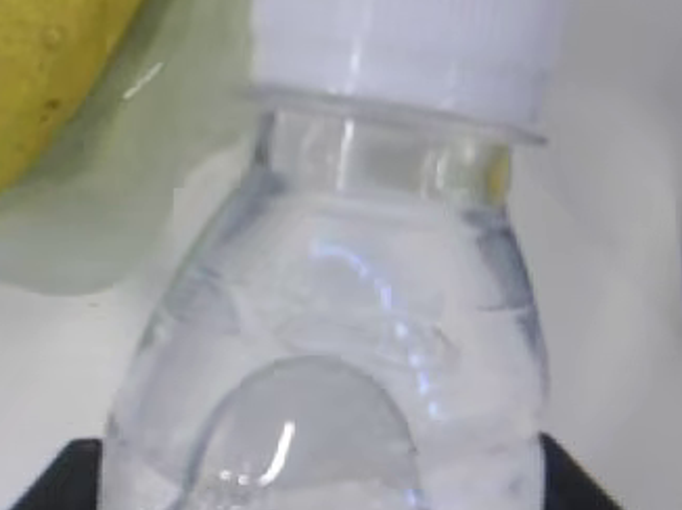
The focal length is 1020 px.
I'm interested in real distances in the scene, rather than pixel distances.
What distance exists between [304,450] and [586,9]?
250 mm

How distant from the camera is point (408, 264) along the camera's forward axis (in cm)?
10.2

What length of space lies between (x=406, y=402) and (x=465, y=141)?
2.7 cm

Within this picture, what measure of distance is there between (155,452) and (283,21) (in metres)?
0.04

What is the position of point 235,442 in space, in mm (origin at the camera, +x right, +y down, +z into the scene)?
(-10, 18, 97)

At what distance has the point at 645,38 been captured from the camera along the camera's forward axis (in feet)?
1.02

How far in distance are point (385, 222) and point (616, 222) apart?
21.7cm

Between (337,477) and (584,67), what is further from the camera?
(584,67)

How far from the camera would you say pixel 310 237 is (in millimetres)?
102

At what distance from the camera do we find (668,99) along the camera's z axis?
307 mm

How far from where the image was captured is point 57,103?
310mm

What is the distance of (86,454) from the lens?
11.0 cm

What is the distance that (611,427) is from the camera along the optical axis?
299mm

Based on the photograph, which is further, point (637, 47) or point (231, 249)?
point (637, 47)

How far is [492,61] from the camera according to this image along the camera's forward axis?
10.1 cm

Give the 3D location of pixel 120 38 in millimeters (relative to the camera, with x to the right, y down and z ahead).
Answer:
(-71, -70, 328)

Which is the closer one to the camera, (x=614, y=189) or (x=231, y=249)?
(x=231, y=249)

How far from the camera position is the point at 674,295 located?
30.0cm

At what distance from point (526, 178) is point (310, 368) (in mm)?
224

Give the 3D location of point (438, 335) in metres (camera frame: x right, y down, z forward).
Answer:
(0.010, 0.008, 0.101)

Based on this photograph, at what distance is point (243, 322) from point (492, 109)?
0.03 m
